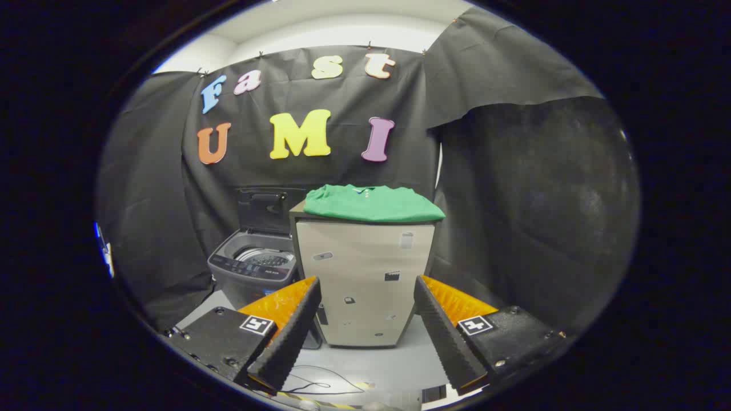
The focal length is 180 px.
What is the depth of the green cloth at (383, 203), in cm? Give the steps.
Actual size ≈ 35.8 cm
Opposite edges: (304, 200), (437, 206)
Size in pixels = sqrt((437 - 304)^2 + (206 - 200)^2) = 133 px
Distance = focal length * actual size / size in pixels = 180 * 35.8 / 133 = 48.5 cm
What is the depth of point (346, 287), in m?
0.51
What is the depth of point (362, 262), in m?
0.47
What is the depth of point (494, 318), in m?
0.06
